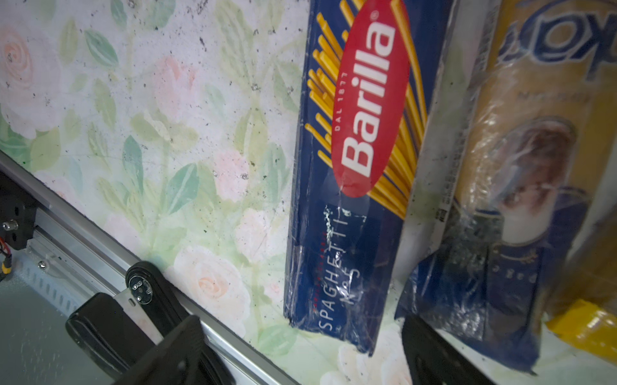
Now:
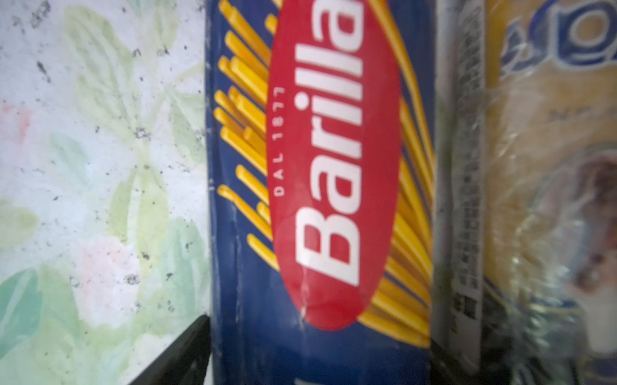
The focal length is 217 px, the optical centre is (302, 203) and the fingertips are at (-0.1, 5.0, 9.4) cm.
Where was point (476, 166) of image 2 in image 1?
[467, 125]
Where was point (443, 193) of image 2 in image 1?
[450, 144]
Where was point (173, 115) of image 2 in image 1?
[274, 76]
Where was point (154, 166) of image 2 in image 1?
[261, 109]
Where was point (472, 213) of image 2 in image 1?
[457, 157]
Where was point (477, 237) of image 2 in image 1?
[456, 172]
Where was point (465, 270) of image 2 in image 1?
[445, 193]
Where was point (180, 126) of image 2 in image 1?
[278, 84]
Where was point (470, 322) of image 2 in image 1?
[440, 224]
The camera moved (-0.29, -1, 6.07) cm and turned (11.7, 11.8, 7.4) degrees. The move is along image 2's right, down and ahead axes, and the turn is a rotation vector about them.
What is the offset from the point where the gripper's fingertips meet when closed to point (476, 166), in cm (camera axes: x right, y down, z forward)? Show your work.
In image 1: (467, 125)
Lens distortion: small
Corrected for the turn = (467, 125) rotated by (-11.7, -11.8, -7.4) degrees = (392, 164)
Disparity in x = 392 - 476 = -84 px
Pixels from centre = 392 - 302 = 90 px
Depth = (focal length * move right - pixels from centre * move ahead) / disparity = (217 * (-0.29) - 90 * 6.07) / (-84) = (-62.93 - 546.3) / (-84) = -609.23 / (-84) = 7.3 cm
Right of the camera = (x - centre x) * depth / focal length = (476 - 302) * 7.3 / 217 = 5.9 cm
Down from the camera = (y - centre y) * depth / focal length = (166 - 203) * 7.3 / 217 = -1.2 cm
Offset = (right, down, depth) - fingertips = (5.9, -1.2, 7.3) - (-0.1, 5.0, 9.4) = (6.0, -6.2, -2.1) cm
Between the fingers? no
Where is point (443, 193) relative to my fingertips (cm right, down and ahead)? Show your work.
In image 1: (450, 144)
Lens distortion: small
Corrected for the turn = (450, 144) rotated by (-11.7, -11.8, -7.4) degrees = (383, 180)
Disparity in x = 383 - 443 = -60 px
Pixels from centre = 383 - 302 = 81 px
Depth = (focal length * move right - pixels from centre * move ahead) / disparity = (217 * (-0.29) - 81 * 6.07) / (-60) = (-62.93 - 491.67) / (-60) = -554.6 / (-60) = 9.2 cm
Right of the camera = (x - centre x) * depth / focal length = (443 - 302) * 9.2 / 217 = 6.0 cm
Down from the camera = (y - centre y) * depth / focal length = (193 - 203) * 9.2 / 217 = -0.4 cm
Offset = (right, down, depth) - fingertips = (6.0, -0.4, 9.2) - (-0.1, 5.0, 9.4) = (6.1, -5.4, -0.2) cm
Between the fingers? no
